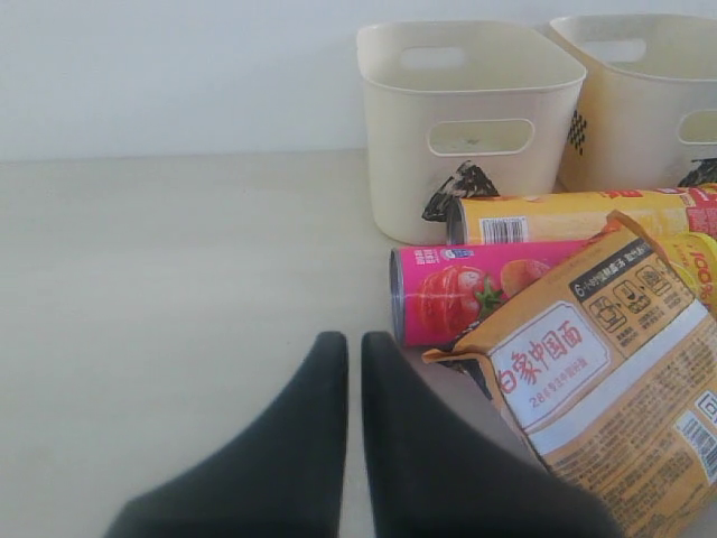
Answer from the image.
straight-line distance the point at x=360, y=503 to the pink tube @ x=482, y=294 = 136 mm
straight-line distance the point at x=21, y=63 to the point at x=450, y=38 = 488 mm
straight-line distance the point at x=236, y=374 to the point at x=348, y=300 = 109 mm
straight-line distance the point at x=296, y=409 to the point at x=539, y=173 = 418 mm
the point at x=539, y=173 distance from viewpoint = 459 mm
